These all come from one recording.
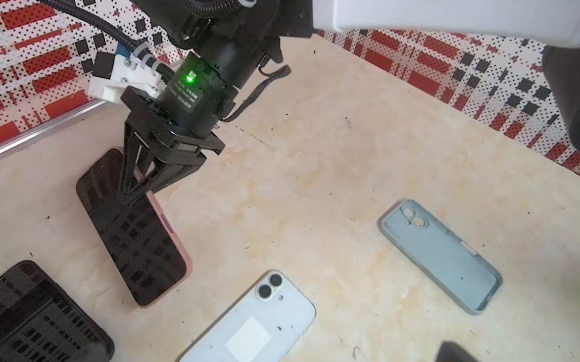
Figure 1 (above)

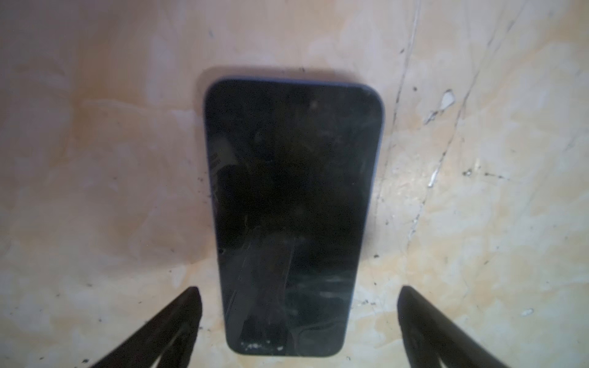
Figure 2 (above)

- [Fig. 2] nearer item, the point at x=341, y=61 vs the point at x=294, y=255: The point at x=341, y=61.
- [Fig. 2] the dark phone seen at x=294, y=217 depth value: 98 millimetres.
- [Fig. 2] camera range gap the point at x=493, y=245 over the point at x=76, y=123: 23 millimetres.
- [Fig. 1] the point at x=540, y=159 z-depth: 599 millimetres.
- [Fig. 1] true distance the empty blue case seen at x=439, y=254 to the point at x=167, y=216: 358 millimetres.
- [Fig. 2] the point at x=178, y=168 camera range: 97 millimetres.
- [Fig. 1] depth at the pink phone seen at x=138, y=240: 372 millimetres.
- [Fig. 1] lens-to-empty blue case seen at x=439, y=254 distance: 450 millimetres.
